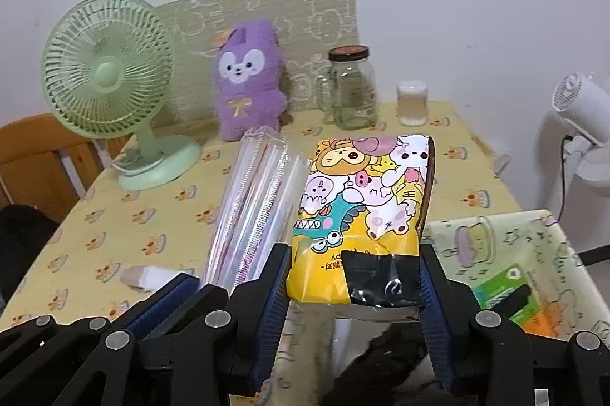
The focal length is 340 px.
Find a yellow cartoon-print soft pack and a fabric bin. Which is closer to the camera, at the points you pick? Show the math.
Yellow cartoon-print soft pack: at (365, 197), depth ≈ 12.2 cm
Fabric bin: at (529, 239), depth ≈ 24.4 cm
Comparison: 12.2 < 24.4
Answer: yellow cartoon-print soft pack
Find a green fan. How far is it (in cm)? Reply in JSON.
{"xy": [109, 51], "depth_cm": 35.9}
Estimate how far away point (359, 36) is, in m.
0.64
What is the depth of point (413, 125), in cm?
60.5
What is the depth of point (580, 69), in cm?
67.6
